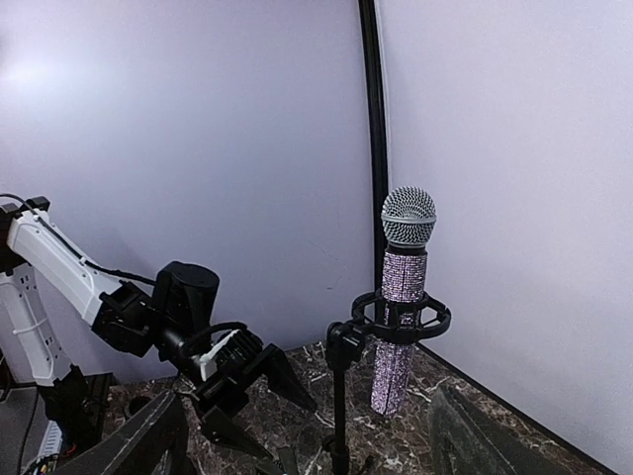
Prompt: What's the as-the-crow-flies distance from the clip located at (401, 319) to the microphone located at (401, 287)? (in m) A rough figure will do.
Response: 0.03 m

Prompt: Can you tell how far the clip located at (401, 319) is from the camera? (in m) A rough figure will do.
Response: 0.30 m

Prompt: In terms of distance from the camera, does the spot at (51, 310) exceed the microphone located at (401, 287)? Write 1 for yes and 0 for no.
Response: 1

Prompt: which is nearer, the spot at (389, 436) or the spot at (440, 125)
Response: the spot at (389, 436)

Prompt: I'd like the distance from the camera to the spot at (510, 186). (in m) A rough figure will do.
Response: 0.49 m

